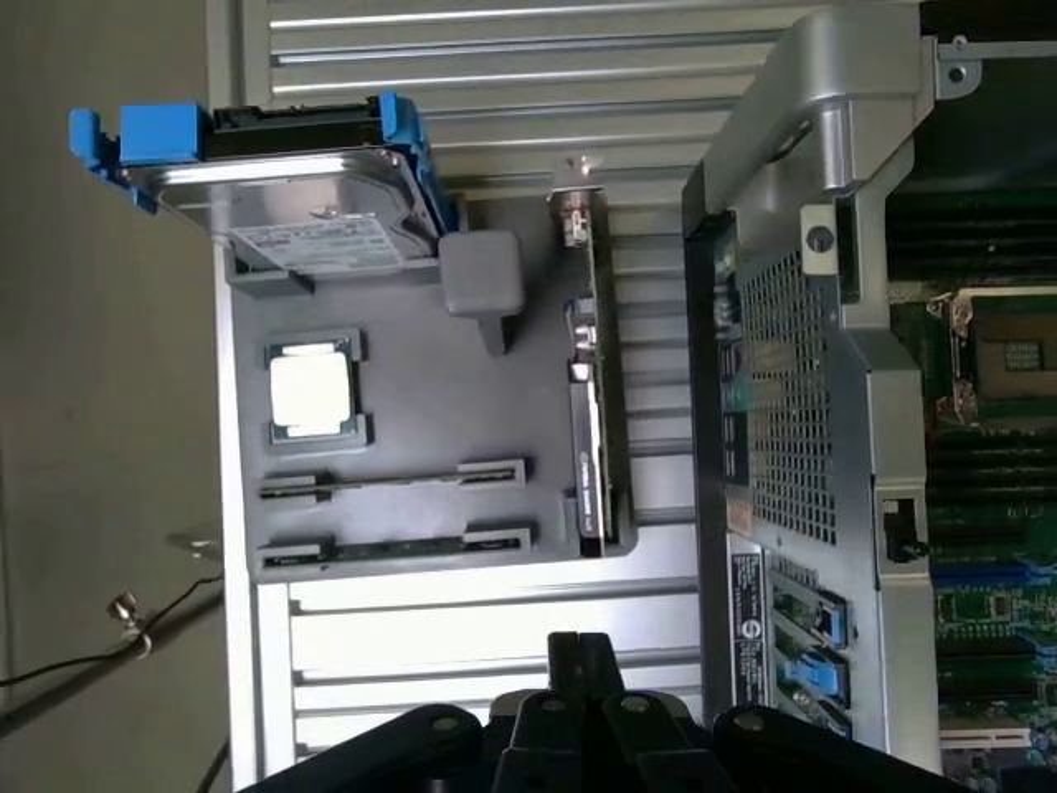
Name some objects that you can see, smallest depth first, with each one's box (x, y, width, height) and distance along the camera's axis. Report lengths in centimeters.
- hard drive: [69, 93, 388, 186], 24.4 cm
- silver computer case: [684, 5, 254, 763], 26.3 cm
- green motherboard: [892, 287, 165, 504], 35.2 cm
- CPU processor: [264, 330, 106, 121], 35.3 cm
- gray plastic tray: [233, 198, 353, 382], 36.5 cm

